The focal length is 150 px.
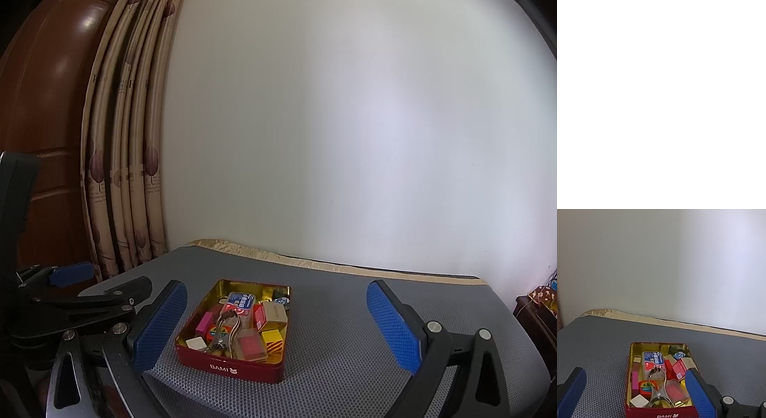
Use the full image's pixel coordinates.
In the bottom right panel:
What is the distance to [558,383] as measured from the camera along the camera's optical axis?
29.7cm

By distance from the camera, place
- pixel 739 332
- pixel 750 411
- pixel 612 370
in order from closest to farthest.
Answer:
1. pixel 750 411
2. pixel 612 370
3. pixel 739 332

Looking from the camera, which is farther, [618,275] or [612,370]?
[618,275]

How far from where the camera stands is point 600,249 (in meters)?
0.67

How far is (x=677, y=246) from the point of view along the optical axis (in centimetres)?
64.3

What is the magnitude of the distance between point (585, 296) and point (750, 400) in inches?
34.73

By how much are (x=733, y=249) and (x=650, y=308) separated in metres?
0.51

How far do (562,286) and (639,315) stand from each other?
501mm

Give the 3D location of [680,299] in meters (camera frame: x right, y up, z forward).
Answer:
(0.091, 0.065, 0.736)

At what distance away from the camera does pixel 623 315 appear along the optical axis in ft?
2.44

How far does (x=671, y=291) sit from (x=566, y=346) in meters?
0.51

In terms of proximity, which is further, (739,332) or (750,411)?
(739,332)

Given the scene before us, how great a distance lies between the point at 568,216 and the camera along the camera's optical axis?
0.60 metres

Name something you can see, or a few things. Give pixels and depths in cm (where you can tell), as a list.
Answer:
- red BAMI tin (662, 415): 25.1 cm
- white cube (638, 401): 26.6 cm
- grey mesh-covered table (593, 353)

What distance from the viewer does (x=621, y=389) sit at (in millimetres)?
327

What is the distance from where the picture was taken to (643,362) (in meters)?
0.39

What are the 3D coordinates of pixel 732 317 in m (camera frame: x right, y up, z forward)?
(0.377, -0.017, 0.740)

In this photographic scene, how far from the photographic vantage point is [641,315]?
0.78 m
